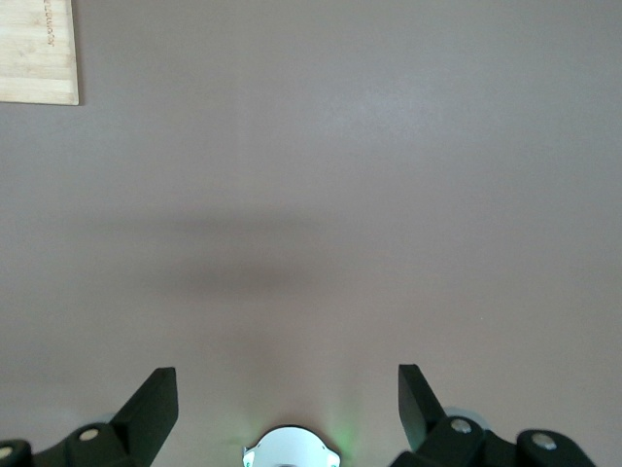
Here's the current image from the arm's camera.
* **camera range to point (584, 274) (cm):** 63.9
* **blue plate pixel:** blue plate not visible
